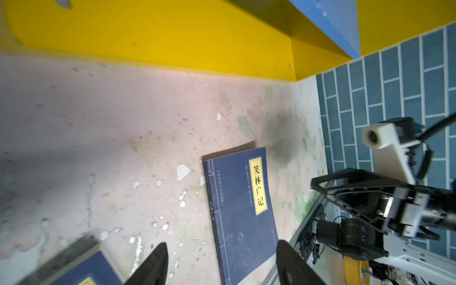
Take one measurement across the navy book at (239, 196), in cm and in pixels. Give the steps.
Physical size ≈ 18.4 cm
Edges: (233, 153), (250, 272)
Size in the image = √((250 − 233)² + (272 − 153)²) = 120 px
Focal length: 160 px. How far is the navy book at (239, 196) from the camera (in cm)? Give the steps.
Depth = focal length × physical size ÷ size in the image = 160 × 18.4 ÷ 120 = 24.5 cm
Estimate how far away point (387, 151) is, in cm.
21.6
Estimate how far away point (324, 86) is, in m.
0.640
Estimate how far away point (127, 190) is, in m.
0.161
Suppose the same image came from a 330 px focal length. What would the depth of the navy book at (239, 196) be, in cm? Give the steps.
Depth = focal length × physical size ÷ size in the image = 330 × 18.4 ÷ 120 = 50.6 cm
